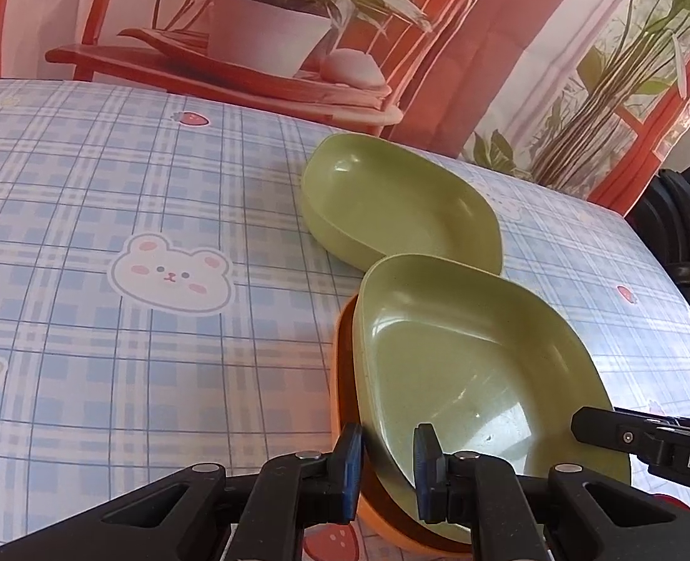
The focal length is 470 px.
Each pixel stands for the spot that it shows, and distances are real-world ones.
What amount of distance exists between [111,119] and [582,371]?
360 millimetres

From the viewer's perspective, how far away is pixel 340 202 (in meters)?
0.322

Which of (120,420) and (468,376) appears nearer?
(120,420)

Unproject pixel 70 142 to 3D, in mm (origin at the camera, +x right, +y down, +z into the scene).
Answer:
(-193, -99, 277)

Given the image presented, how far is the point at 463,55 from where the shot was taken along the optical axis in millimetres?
551

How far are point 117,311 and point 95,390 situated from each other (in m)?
0.044

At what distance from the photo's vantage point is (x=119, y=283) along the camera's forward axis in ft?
0.718

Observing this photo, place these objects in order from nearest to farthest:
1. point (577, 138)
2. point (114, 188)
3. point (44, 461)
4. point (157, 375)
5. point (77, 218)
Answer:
point (44, 461) → point (157, 375) → point (77, 218) → point (114, 188) → point (577, 138)

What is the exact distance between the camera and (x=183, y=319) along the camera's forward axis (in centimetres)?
21.9

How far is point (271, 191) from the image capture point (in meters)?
0.317

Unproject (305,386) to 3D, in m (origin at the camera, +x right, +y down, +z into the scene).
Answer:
(-0.019, 0.050, 0.219)

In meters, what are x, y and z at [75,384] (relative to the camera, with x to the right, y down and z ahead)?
(-0.117, 0.042, 0.174)

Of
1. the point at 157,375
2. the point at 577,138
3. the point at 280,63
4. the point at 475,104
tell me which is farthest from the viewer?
the point at 577,138

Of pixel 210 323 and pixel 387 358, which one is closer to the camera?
pixel 387 358

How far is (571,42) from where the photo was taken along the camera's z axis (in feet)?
1.768

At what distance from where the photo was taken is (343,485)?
3.68 inches

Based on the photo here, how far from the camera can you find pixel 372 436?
14.0cm

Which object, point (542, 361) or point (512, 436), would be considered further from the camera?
point (542, 361)

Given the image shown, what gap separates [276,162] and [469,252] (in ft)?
0.520

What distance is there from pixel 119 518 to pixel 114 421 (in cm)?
11.7

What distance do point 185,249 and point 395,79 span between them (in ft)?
1.404

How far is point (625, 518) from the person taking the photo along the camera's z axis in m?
0.067

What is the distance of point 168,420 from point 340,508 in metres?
0.118
